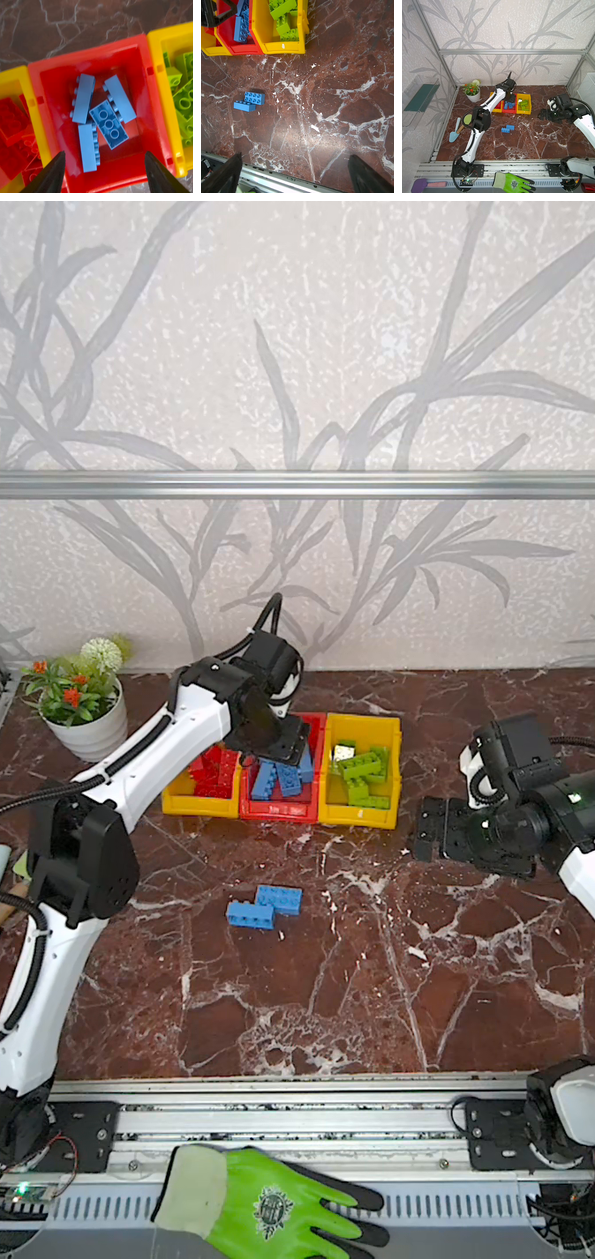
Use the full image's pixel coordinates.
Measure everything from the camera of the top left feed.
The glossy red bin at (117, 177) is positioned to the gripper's right.
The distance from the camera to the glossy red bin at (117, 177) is 15.5 cm.
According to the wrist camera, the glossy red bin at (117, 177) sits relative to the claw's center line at 7.8 cm down.
